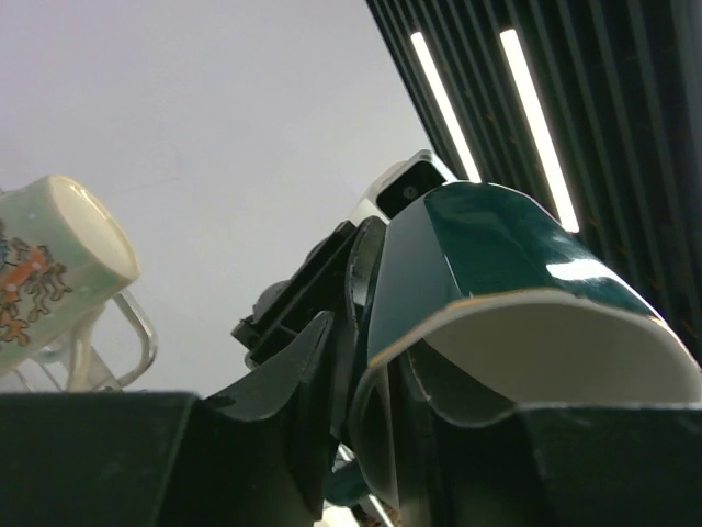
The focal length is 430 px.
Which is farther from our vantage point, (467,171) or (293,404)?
(467,171)

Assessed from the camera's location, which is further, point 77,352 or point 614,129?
point 614,129

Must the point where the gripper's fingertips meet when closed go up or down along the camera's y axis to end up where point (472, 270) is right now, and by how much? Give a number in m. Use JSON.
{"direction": "up", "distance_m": 0.018}

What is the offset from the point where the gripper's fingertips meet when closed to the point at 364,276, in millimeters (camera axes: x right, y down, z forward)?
(3, -14, 51)

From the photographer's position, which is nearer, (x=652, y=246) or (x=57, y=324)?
(x=57, y=324)

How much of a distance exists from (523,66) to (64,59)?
1.90 meters

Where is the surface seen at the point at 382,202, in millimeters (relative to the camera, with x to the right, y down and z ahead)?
(16, -38, 262)

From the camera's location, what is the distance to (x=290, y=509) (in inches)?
2.86

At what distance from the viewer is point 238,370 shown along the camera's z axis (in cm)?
88.9

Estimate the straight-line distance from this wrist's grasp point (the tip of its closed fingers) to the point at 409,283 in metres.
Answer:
0.04

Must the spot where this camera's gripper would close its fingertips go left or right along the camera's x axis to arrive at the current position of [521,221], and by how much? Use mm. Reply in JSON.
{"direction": "right", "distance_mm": 48}

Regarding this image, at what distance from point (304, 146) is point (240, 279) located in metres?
0.28

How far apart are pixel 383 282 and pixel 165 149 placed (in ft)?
2.40

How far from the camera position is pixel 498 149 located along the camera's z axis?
2.54 metres

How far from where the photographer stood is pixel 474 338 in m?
0.15

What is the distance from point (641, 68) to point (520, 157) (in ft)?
2.88

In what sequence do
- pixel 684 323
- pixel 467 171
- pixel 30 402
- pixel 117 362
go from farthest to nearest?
pixel 467 171 → pixel 684 323 → pixel 117 362 → pixel 30 402

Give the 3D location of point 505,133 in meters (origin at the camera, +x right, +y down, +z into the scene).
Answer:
(0.831, -0.732, 2.389)

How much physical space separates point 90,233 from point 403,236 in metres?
0.19

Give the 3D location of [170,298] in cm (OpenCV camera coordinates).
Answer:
(-35.3, 6.4, 80.9)

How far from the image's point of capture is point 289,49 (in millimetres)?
761

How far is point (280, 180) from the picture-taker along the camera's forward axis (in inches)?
32.03

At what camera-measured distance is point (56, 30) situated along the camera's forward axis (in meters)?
0.66

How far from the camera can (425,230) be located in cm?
13.6

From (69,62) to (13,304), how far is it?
25.34 inches

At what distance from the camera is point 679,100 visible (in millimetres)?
1468

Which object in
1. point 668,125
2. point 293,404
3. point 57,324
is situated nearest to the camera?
point 293,404
